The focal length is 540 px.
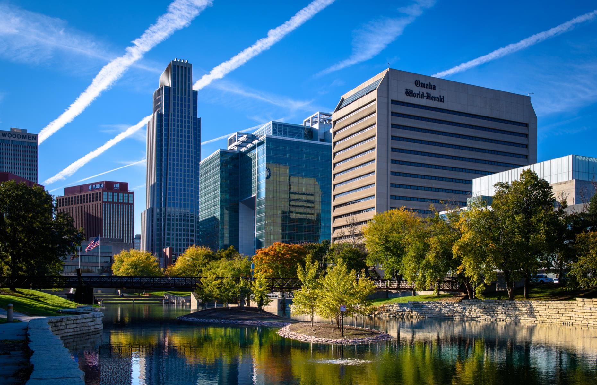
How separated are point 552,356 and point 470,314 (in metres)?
35.9

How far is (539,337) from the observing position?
47.2 metres

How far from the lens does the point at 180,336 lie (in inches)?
1961

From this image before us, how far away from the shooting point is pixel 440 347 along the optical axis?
136ft

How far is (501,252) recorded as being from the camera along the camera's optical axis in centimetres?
6681

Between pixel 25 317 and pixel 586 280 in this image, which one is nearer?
pixel 25 317

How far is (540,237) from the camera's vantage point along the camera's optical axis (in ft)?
213

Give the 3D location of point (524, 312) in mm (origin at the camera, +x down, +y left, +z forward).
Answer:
(14631, -27562, 65250)

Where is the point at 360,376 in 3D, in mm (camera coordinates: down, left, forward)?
(10085, -3391, 29422)

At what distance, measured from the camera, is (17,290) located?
63.0 meters

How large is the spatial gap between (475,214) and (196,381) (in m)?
51.1

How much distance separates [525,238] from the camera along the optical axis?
67375 mm

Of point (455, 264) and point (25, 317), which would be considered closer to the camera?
point (25, 317)

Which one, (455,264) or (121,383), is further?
(455,264)

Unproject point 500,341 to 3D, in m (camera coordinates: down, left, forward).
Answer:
(12.44, -16.79, 44.62)

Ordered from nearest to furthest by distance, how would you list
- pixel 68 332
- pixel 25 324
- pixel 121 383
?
pixel 121 383
pixel 25 324
pixel 68 332

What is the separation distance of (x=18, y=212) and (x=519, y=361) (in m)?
62.0

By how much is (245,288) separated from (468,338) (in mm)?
37612

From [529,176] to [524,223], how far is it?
7.79m

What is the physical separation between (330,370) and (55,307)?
3496cm

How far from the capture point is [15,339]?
1160 inches

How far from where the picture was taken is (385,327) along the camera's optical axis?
195 ft

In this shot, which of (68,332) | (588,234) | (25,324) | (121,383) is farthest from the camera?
(588,234)
